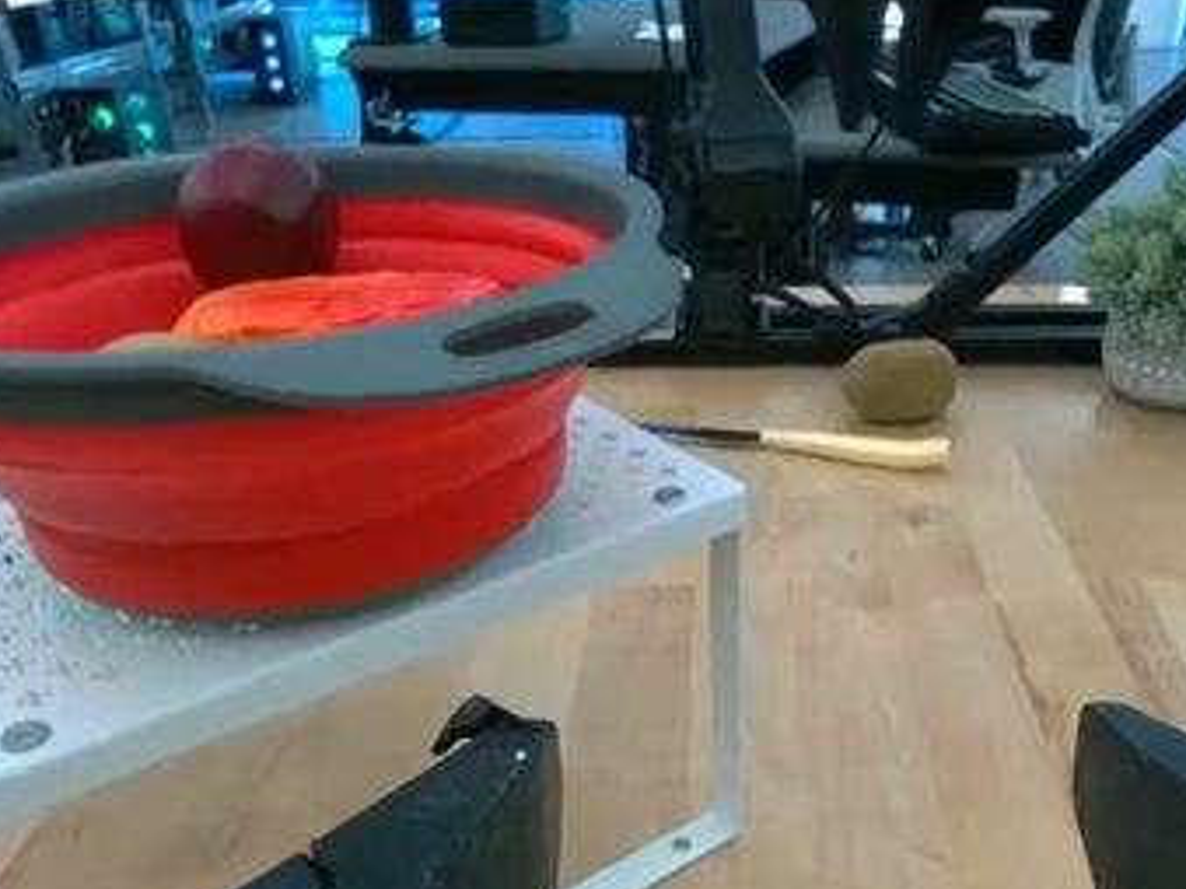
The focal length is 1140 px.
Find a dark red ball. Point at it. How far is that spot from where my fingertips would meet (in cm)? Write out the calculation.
Where the fingertips would meet: pixel (813, 744), depth ≈ 11.0 cm
Dark red ball: pixel (253, 190), depth ≈ 32.5 cm
Forward = object depth − fingertip depth = 32.5 − 11.0 = 21.5 cm
Right of the fingertips ≈ -14.1 cm
Down from the fingertips ≈ -12.2 cm
Total distance = √(forward² + right² + down²) = √(21.5² + (-14.1)² + (-12.2)²) = 28.5 cm
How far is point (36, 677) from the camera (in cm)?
25.4
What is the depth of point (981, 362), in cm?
78.6
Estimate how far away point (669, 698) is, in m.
0.465
